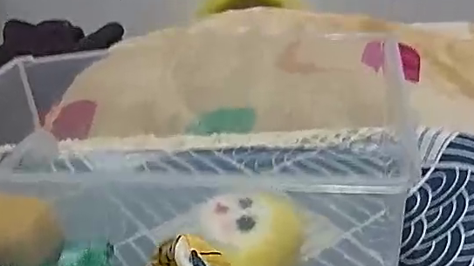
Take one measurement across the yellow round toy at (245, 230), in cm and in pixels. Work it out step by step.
True span ≈ 4.0 cm
Edge pixels: (197, 214), (302, 250)
Span in pixels = √((302 − 197)² + (250 − 214)²) = 111 px
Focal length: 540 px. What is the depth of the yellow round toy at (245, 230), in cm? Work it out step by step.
Depth = focal length × true span ÷ span in pixels = 540 × 4.0 ÷ 111 = 19.5 cm
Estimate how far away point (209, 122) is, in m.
0.656
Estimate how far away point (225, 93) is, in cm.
69.1
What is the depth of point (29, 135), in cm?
36.6
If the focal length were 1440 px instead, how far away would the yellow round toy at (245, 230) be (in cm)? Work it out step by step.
Depth = focal length × true span ÷ span in pixels = 1440 × 4.0 ÷ 111 = 51.9 cm
